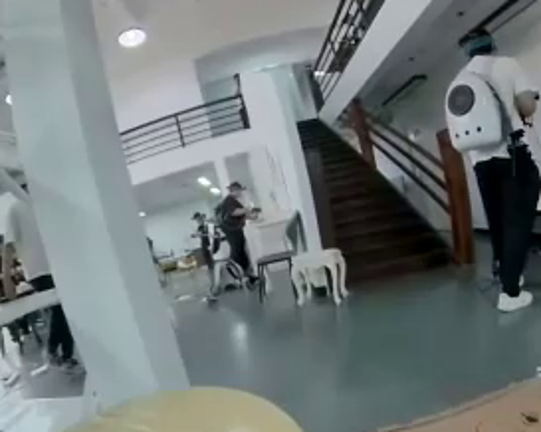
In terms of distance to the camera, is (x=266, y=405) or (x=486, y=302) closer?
(x=266, y=405)

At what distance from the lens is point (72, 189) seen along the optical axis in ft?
2.30

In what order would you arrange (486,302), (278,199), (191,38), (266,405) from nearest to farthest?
(266,405) → (486,302) → (278,199) → (191,38)

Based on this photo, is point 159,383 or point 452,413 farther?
point 452,413

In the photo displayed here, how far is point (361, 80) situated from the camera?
13.812ft

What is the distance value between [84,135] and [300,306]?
86.46 inches

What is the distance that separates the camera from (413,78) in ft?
13.84

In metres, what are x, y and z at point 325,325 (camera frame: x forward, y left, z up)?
(1.999, -0.404, -0.748)

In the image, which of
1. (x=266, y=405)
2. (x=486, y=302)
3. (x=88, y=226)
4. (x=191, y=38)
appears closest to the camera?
(x=266, y=405)

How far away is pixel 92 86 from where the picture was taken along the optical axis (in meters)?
0.81

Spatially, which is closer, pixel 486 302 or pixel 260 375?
pixel 260 375

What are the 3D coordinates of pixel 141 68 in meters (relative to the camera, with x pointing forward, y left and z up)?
(5.308, 2.293, 2.886)

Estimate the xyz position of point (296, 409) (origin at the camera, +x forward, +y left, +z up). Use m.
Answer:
(1.135, -0.138, -0.827)

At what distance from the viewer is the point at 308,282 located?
8.844 feet

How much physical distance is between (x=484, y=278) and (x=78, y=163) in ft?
9.09

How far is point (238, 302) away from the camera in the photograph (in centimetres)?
299.2

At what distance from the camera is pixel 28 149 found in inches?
27.46

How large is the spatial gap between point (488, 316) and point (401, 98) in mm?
4032

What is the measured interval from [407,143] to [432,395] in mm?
3257

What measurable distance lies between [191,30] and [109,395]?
6172 millimetres

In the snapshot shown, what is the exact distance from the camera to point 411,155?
3706mm

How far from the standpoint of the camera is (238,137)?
17.906 ft

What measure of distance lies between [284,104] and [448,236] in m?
2.29
